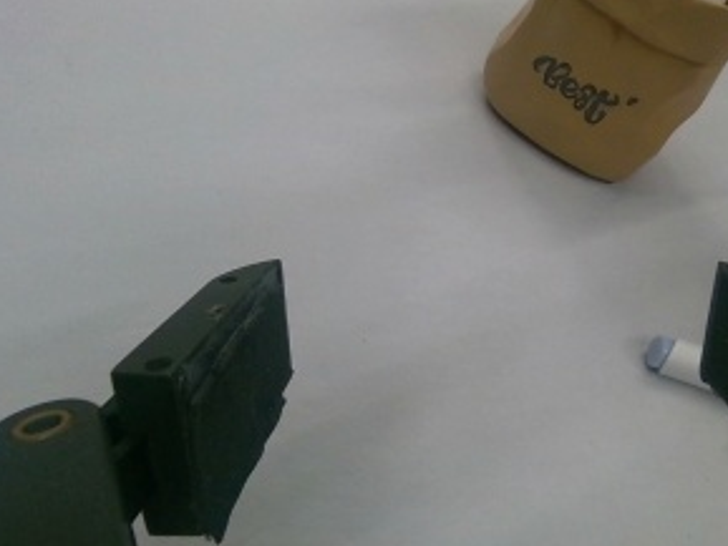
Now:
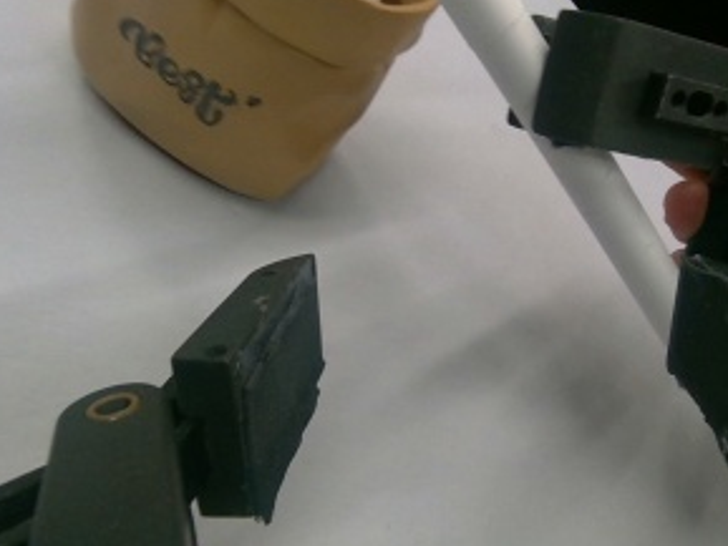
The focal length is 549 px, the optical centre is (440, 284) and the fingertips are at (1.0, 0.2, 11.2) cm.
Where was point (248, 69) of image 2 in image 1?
[633, 77]
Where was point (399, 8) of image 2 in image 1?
out of view
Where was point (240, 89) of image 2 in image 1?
[623, 93]
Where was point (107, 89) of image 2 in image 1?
[509, 111]
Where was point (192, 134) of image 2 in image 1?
[575, 134]
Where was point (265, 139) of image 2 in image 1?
[633, 130]
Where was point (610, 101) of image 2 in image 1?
out of view
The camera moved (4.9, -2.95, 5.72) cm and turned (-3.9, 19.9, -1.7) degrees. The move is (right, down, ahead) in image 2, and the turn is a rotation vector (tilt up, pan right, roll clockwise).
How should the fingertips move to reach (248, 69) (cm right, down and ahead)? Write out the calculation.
In image 1: (633, 77)
Lens distortion: small
Without the rotation = (633, 77) rotated by (3.9, -19.9, 1.7) degrees = (444, 50)
Parallax in x = 444 − 248 = 196 px
Pixels from centre = 444 − 440 = 4 px
Depth = (focal length × move right − pixels from centre × move ahead) / parallax = (549 × 4.9 − 4 × 5.72) / 196 = (2690.1 − 22.88) / 196 = 2667.22 / 196 = 13.6 cm
Right of the camera = (x − centre x) × depth / focal length = (248 − 440) × 13.6 / 549 = -4.8 cm
Down from the camera = (y − centre y) × depth / focal length = (69 − 284) × 13.6 / 549 = -5.3 cm
Offset = (right, down, depth) − fingertips = (-4.8, -5.3, 13.6) − (1.0, 0.2, 11.2) = (-5.8, -5.5, 2.4) cm
Between the fingers? no
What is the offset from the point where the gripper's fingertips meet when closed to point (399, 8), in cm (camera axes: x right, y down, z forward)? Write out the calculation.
In image 1: out of view, so can't triangulate
Estimated depth ≈ 12.9 cm
Right of the camera = (x − centre x) × depth / focal length = (399 − 440) × 12.9 / 549 = -1.0 cm
Down from the camera = (y − centre y) × depth / focal length = (8 − 284) × 12.9 / 549 = -6.5 cm
Offset = (right, down, depth) − fingertips = (-1.0, -6.5, 12.9) − (1.0, 0.2, 11.2) = (-2.0, -6.7, 1.7) cm
Between the fingers? no
